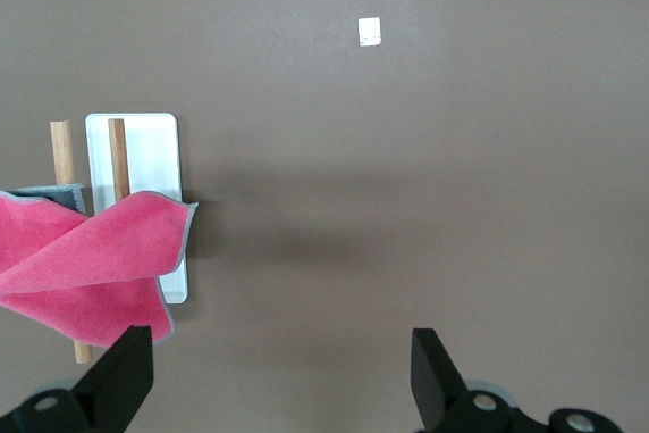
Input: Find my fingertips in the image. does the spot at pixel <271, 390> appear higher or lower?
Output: In the image, the spot at pixel <271, 390> appears lower than the fingertips.
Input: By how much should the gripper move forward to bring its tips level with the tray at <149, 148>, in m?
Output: 0.366 m forward.
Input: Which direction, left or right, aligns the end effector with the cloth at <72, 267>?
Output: Left for the cloth at <72, 267>.
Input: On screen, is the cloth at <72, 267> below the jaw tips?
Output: No.
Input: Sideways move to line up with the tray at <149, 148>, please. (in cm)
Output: 18.5 cm to the left, more or less.
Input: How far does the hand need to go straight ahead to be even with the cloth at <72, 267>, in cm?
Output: Still 22.0 cm.
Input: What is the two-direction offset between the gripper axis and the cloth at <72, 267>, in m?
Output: It's 0.203 m to the left and 0.044 m down in the gripper's frame.
